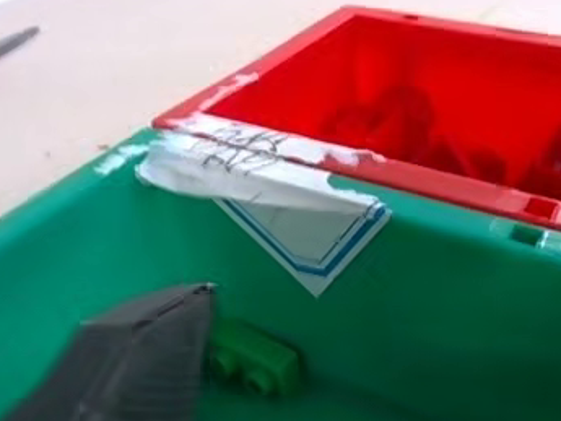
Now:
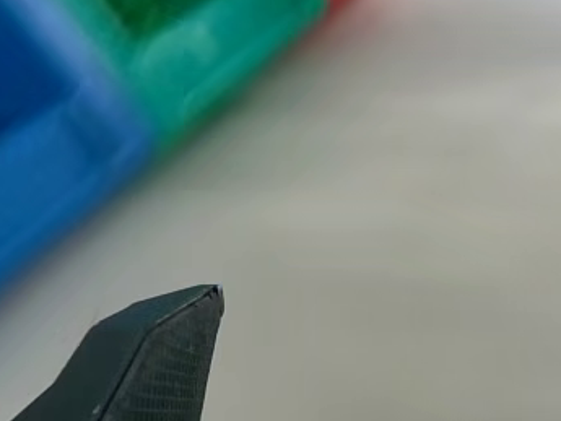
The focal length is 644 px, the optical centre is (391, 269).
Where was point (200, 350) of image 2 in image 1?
on the gripper
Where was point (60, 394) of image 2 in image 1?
on the gripper
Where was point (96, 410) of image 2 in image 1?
on the gripper
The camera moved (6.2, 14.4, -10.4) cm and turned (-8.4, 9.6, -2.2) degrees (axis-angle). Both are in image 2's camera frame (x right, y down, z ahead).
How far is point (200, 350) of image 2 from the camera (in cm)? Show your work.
Same point in image 1: it moves with the camera, so can't triangulate
Depth ≈ 9.3 cm
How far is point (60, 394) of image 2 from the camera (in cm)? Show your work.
Same point in image 1: it moves with the camera, so can't triangulate
Depth ≈ 6.5 cm
